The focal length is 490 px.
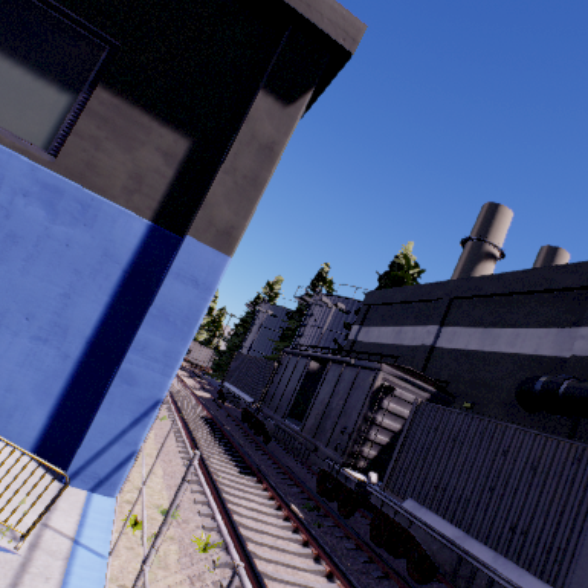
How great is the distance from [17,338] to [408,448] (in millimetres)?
8975

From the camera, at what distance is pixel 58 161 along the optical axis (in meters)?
9.90

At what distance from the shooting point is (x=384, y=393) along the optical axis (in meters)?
14.9

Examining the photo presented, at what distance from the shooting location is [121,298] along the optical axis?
395 inches

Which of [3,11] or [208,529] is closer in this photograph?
[208,529]

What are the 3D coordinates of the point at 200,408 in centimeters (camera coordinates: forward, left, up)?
(2820, 507, -660)

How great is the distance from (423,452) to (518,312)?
29.4 ft

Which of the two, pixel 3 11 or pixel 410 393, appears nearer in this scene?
pixel 3 11

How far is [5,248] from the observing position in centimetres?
956

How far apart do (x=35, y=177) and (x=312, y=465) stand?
11.7m

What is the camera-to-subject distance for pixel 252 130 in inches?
412

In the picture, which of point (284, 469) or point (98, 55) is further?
point (284, 469)

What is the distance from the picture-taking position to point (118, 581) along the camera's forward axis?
6.43m

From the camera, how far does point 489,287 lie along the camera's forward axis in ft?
65.6

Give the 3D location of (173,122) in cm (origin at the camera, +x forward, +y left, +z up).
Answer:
(1053, 230, 335)

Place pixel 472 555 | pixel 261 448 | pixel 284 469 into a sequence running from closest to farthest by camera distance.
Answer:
1. pixel 472 555
2. pixel 284 469
3. pixel 261 448

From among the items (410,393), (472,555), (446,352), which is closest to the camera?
(472,555)

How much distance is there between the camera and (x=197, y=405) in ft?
96.7

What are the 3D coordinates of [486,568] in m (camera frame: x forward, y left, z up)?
(8.05, -3.49, -4.98)

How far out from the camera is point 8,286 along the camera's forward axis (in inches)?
375

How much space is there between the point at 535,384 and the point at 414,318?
11.8 m

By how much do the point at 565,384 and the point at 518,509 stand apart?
224 inches

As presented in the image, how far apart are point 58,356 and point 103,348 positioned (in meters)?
0.74
